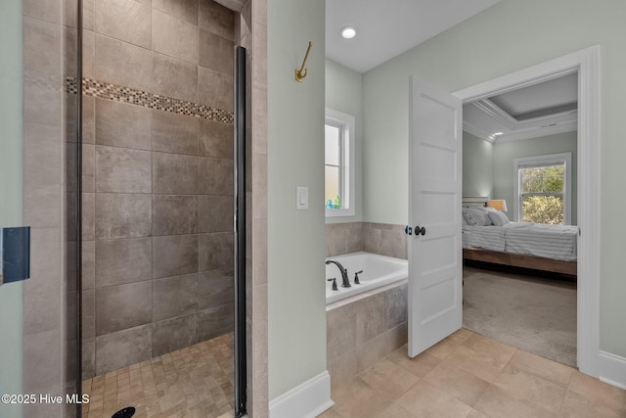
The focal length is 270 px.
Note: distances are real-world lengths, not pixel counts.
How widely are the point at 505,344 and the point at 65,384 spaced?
276 centimetres

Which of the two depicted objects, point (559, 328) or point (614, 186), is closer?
point (614, 186)

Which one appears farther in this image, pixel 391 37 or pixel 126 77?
pixel 391 37

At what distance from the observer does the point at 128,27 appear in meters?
1.81

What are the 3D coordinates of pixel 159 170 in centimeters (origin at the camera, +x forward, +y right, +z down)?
(194, -109, -27)

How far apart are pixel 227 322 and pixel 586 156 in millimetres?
2876

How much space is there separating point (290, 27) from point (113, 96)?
4.09 feet

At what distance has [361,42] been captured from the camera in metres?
2.76

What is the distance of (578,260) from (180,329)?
2.87 m

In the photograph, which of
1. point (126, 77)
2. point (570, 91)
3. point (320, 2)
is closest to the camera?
point (320, 2)

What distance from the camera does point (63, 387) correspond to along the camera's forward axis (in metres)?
0.66

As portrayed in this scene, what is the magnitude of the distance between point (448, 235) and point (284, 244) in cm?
161

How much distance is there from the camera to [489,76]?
7.55 feet

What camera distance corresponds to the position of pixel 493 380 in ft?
5.78

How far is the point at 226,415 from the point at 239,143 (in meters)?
1.38

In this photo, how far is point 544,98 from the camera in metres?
4.56

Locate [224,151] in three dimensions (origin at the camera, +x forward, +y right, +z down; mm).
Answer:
(2246, -731, -476)

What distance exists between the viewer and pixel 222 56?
7.32 feet

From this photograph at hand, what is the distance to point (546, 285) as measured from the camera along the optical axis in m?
3.78

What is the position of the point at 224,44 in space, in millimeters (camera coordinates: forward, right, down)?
(2238, -728, -1352)

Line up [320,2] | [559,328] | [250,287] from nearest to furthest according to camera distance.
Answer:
1. [250,287]
2. [320,2]
3. [559,328]

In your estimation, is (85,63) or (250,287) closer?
(250,287)

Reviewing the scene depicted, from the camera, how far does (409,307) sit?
6.59 feet
